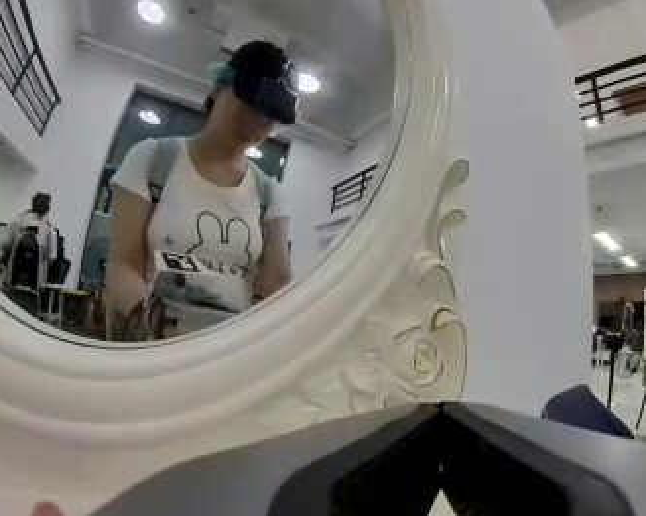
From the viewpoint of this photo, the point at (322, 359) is 9.1 inches away.
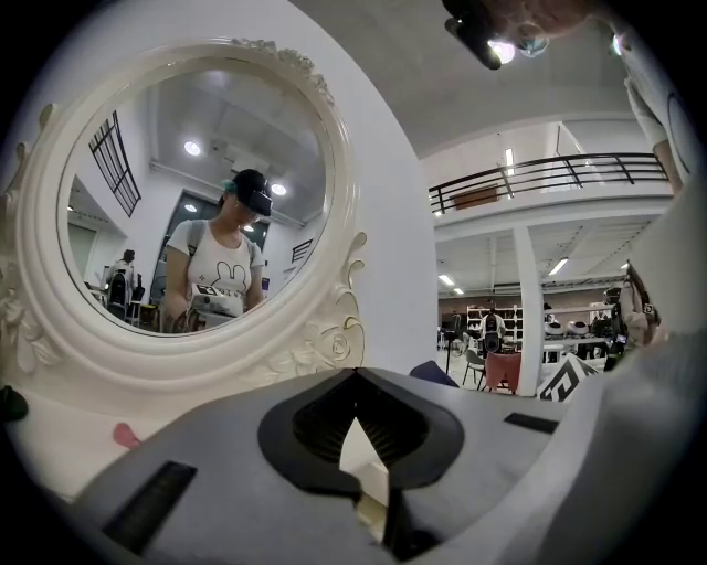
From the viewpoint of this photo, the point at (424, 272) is 29.7 inches away.
